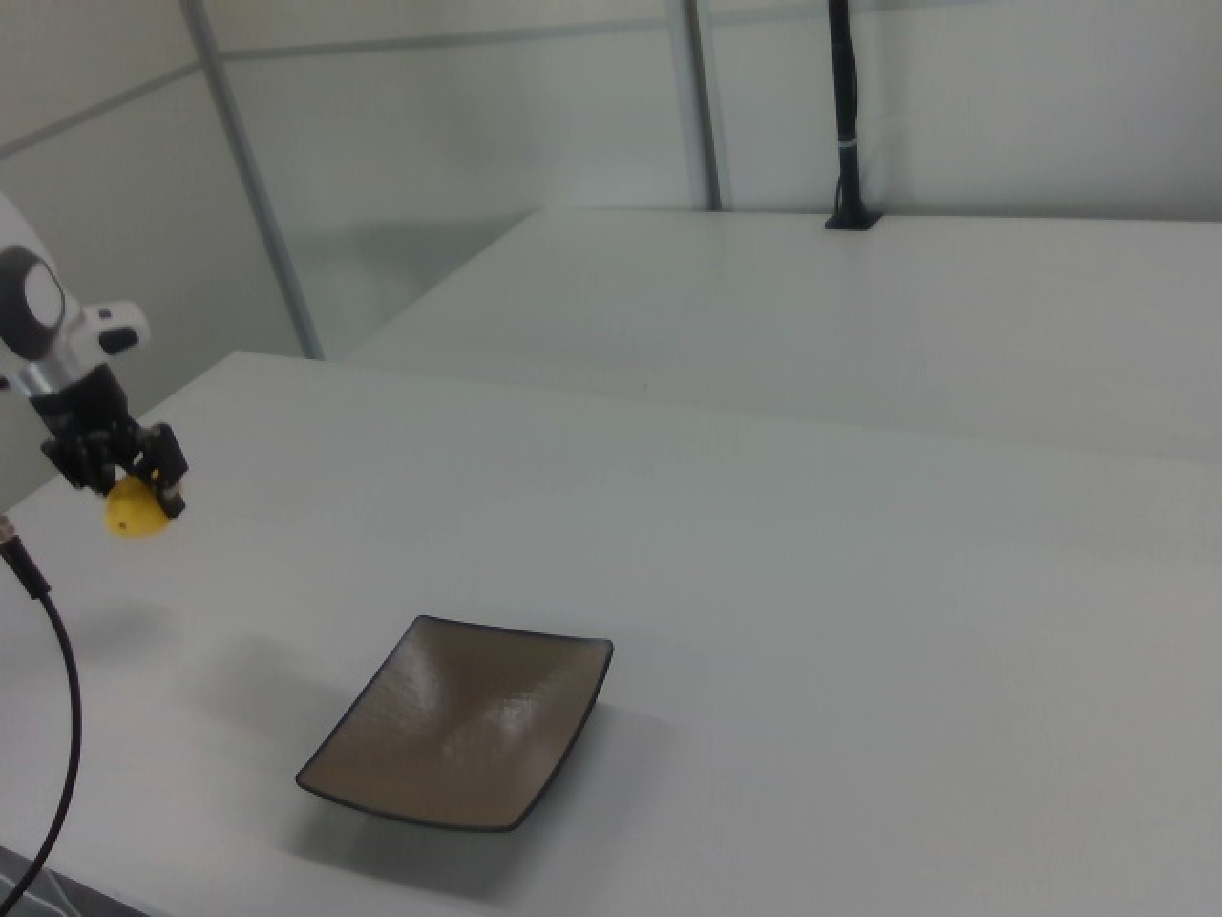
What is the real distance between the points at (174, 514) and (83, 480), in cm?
9.8
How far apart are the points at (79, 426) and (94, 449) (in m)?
0.054
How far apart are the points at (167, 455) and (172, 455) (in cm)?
0.9
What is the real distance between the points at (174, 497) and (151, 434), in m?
0.082
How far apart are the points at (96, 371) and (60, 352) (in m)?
0.054
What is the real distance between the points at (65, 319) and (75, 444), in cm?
14.6
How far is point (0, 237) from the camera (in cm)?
95.5
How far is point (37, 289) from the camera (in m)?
0.943
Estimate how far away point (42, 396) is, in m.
1.064
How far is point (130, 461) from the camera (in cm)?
111.2
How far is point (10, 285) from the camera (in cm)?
91.4
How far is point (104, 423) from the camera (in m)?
1.076
